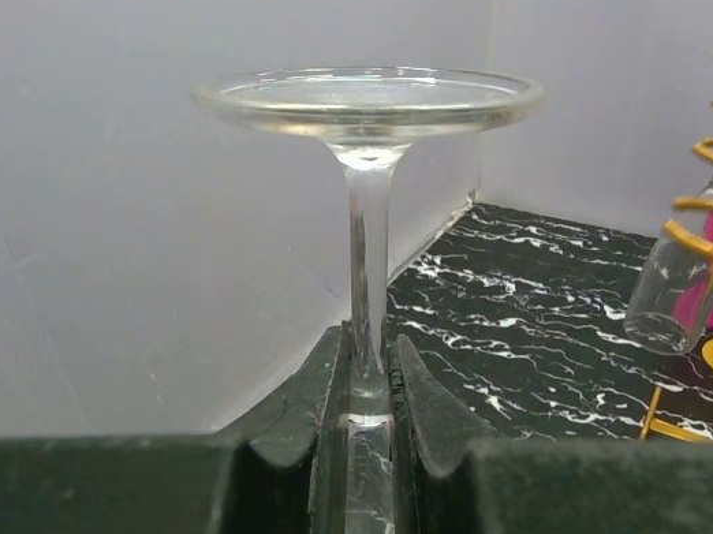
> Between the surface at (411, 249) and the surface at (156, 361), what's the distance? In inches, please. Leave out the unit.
17.5
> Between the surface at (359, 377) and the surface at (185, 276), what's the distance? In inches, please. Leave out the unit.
15.4
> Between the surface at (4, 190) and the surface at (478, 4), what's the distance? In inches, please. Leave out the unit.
29.3
